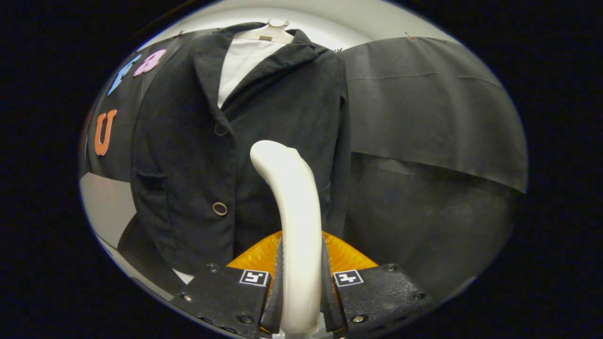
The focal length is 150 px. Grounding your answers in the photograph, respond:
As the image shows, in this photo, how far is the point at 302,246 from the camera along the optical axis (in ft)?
0.325

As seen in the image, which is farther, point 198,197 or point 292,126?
point 292,126

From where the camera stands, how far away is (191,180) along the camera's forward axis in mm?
171

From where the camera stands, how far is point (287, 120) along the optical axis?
22.5 cm

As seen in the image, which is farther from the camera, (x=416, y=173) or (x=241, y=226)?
(x=416, y=173)

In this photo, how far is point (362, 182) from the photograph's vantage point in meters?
0.514

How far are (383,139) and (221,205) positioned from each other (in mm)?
489

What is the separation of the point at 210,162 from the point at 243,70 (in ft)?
0.592

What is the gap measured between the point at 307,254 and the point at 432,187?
1.336ft

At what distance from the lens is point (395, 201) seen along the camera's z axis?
0.400 m

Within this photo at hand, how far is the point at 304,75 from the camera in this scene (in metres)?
0.227

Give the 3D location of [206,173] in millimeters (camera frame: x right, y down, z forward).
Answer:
(-139, 2, 180)

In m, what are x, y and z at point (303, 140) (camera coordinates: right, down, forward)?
(-0.004, -0.059, 0.241)

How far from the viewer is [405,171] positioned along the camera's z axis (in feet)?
1.248

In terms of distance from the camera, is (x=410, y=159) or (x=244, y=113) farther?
(x=410, y=159)

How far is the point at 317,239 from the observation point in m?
0.106

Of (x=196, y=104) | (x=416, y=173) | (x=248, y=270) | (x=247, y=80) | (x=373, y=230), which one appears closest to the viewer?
(x=248, y=270)

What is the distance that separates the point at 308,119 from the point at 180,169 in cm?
22.4

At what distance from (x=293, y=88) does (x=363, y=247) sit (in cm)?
59.5

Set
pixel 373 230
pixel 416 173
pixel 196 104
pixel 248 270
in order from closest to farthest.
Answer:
pixel 248 270 < pixel 196 104 < pixel 416 173 < pixel 373 230

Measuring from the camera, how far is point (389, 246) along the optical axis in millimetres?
386

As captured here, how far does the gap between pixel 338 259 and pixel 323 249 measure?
0.058 ft

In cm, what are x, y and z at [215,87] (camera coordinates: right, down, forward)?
(-12.7, -13.6, 14.9)
